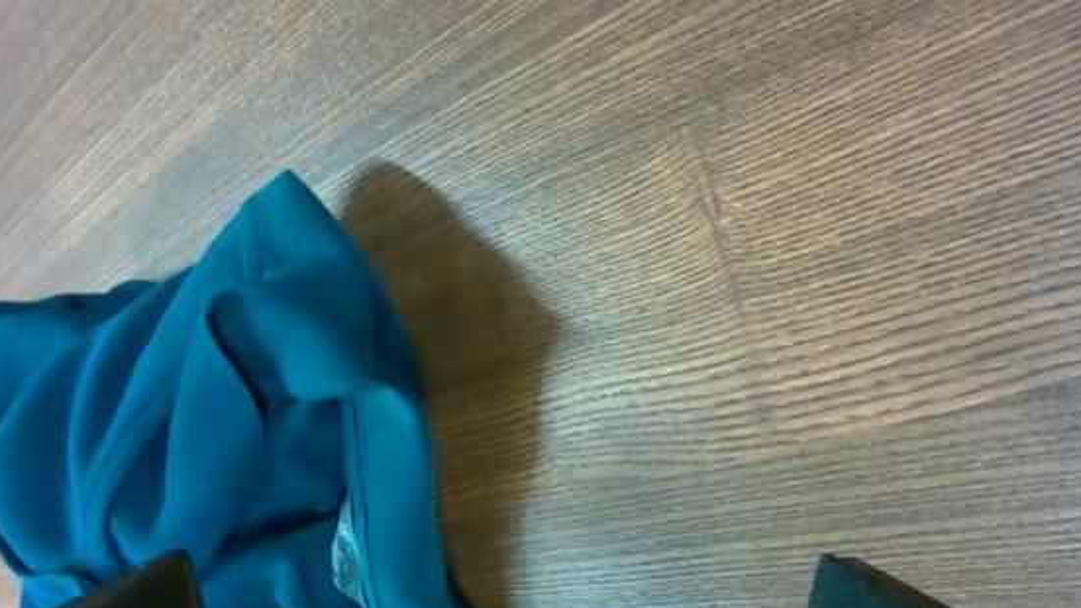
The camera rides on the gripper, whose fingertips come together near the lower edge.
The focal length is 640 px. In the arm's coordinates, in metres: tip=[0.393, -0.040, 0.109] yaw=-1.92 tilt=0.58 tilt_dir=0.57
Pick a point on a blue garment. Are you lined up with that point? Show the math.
Blue garment: at (193, 412)
Going straight down, the gripper lands at: (697, 432)
Gap right in the picture ≈ -0.151 m
Gap up in the picture ≈ 0.003 m
Picture right, in the arm's axes = (cos(yaw), sin(yaw)) = (cos(-1.92), sin(-1.92)) = (-0.342, -0.940)
Picture up, in the arm's axes = (-sin(yaw), cos(yaw)) = (0.940, -0.342)
Move = gap right · picture right + gap up · picture up = -0.151 · (-0.342, -0.940) + 0.003 · (0.940, -0.342) = (0.054, 0.141) m
Goal = tip + move = (0.393, -0.040) + (0.054, 0.141) = (0.447, 0.101) m
Distance to move = √(0.054² + 0.141²) = 0.151 m
Lined up (within 0.02 m)? 0.151 ≥ 0.02, so no
